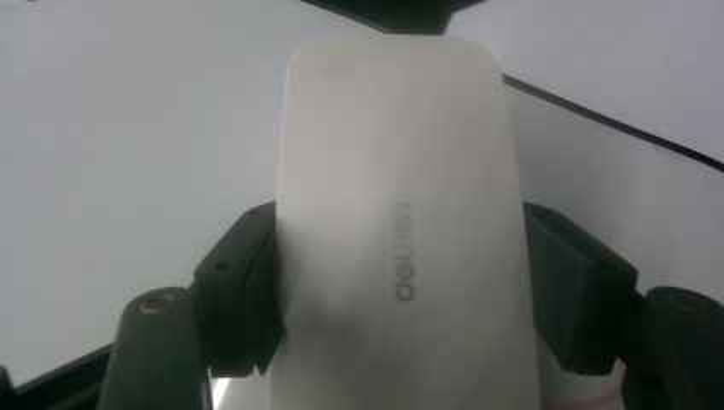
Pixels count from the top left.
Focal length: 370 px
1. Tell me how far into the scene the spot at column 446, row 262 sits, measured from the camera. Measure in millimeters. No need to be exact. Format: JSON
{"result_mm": 86}
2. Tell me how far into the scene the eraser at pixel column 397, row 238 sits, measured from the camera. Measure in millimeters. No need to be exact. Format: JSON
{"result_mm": 87}
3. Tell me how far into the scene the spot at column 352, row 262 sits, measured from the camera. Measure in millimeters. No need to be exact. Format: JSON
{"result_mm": 86}
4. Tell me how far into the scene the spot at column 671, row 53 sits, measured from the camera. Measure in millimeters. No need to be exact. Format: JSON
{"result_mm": 203}
